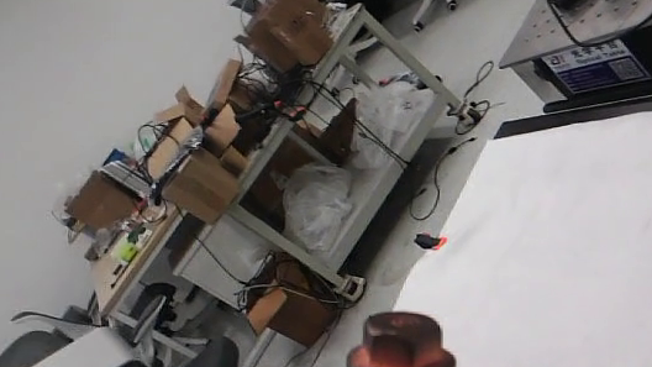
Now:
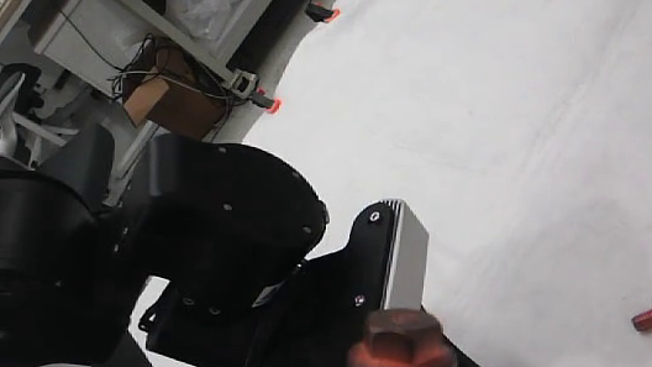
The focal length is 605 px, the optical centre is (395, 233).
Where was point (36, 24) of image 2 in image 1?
[176, 250]
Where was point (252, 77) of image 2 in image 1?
[360, 280]
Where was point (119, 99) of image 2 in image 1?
[243, 310]
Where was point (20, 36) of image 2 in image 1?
[162, 261]
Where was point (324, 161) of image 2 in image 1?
out of view
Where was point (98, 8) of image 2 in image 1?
[229, 232]
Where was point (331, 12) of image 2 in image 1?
[438, 240]
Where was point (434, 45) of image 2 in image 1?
[539, 270]
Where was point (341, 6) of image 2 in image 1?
[448, 234]
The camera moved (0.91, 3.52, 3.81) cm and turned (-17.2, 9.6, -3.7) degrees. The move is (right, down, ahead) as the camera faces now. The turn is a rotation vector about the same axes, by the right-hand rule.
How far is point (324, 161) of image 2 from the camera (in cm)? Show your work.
In image 1: out of view, so can't triangulate
Depth by eye ≈ 59.9 cm
